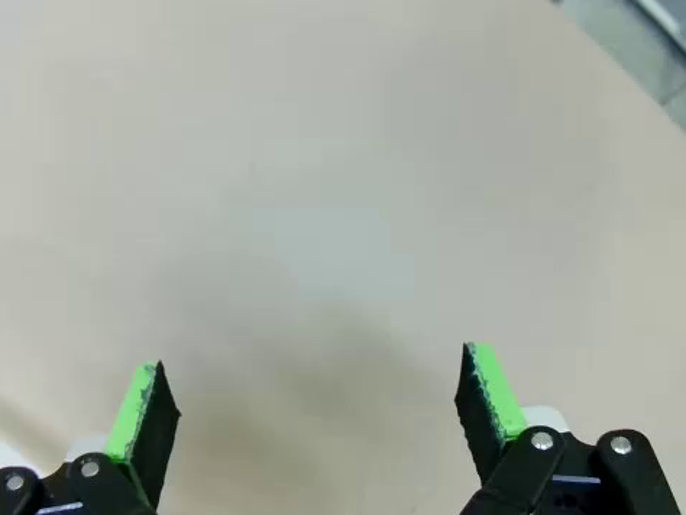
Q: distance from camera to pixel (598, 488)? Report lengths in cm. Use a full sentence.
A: Pixel (598, 488) is at a depth of 9.2 centimeters.
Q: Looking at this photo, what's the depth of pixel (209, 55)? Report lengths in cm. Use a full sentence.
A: The distance from the camera to pixel (209, 55) is 24.7 centimeters.
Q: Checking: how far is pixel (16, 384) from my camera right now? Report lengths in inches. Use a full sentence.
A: The distance from the camera to pixel (16, 384) is 8.4 inches.
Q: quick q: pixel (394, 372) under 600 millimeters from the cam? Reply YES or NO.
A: YES.
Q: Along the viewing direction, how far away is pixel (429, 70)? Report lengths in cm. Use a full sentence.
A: In camera coordinates, pixel (429, 70) has a depth of 27.2 centimeters.
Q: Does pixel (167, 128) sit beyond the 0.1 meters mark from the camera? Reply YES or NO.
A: YES.
